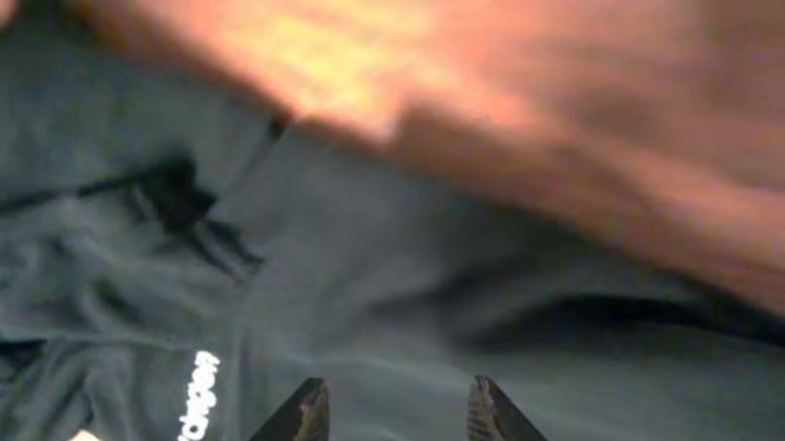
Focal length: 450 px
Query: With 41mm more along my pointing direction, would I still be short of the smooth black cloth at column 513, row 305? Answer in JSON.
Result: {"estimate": true}
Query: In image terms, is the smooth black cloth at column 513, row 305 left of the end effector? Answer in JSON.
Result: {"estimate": false}
